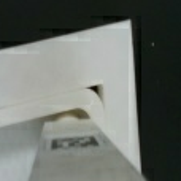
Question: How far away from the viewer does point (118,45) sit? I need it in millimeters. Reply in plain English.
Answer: The depth of point (118,45) is 164 mm.

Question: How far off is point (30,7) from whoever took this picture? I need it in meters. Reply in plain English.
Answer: In this image, the depth of point (30,7) is roughly 0.184 m.

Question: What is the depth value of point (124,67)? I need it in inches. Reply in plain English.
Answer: Measured from the camera, point (124,67) is 6.5 in away.

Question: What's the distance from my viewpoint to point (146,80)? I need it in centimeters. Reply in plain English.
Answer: Relative to the camera, point (146,80) sits at a depth of 19.5 cm.

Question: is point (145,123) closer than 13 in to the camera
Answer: yes

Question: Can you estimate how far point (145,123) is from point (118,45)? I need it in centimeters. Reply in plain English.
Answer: The distance separating point (118,45) and point (145,123) is roughly 5.0 cm.

